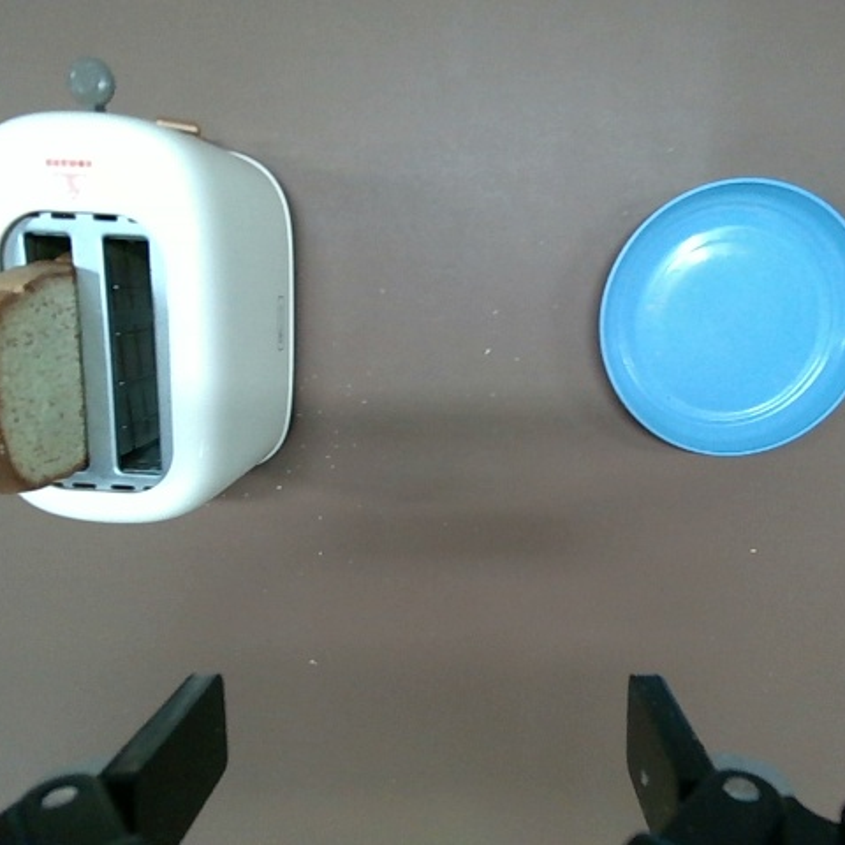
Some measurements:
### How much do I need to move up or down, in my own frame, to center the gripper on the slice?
In gripper coordinates, the vertical delta from the gripper's pointing axis to the slice is 9.5 centimetres up.

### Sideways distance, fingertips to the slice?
Compared with the fingertips, the slice sits off to the side by 20.0 centimetres left.

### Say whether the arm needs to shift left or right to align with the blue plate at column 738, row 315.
With respect to the fingers, the blue plate is located on the right.

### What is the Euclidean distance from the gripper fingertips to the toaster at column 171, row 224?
Right now, the toaster is 29.0 centimetres from the gripper tips.

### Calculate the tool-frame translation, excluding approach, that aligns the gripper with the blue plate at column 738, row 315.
To center the blue plate at column 738, row 315 on the tool axis, the gripper moves 20.8 centimetres right and 11.7 centimetres up.

